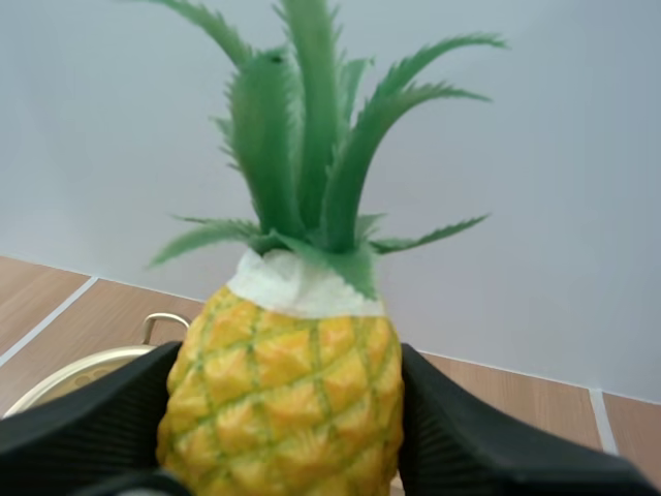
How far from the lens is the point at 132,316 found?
480 mm

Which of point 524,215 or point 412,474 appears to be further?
point 524,215

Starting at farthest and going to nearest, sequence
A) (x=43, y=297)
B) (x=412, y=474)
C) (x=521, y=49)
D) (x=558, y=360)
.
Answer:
(x=43, y=297) → (x=558, y=360) → (x=521, y=49) → (x=412, y=474)

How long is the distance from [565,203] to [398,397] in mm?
260

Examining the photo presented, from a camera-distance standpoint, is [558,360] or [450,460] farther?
[558,360]

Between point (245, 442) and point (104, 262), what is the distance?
510 mm

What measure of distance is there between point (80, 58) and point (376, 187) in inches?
10.53

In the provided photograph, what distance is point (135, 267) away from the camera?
0.493 m

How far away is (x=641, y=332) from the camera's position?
0.347 meters

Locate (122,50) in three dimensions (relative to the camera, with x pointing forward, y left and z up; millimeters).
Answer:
(312, 166, 159)

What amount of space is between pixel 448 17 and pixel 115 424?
0.262 metres

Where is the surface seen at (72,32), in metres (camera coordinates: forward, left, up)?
(0.315, 0.207, 0.175)

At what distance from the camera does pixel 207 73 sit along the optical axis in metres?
0.305

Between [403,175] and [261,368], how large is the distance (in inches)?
10.15

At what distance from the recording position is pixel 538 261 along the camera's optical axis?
33.1cm

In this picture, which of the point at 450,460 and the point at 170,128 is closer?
the point at 450,460

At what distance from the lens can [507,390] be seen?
0.405 metres

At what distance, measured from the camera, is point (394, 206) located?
0.335 metres

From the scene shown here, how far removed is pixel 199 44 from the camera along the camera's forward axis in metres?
0.292

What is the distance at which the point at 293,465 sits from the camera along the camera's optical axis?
0.076 m

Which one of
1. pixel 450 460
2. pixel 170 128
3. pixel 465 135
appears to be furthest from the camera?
pixel 170 128

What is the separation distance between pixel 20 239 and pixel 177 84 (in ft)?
1.231

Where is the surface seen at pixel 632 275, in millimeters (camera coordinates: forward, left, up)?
(314, -238, -18)
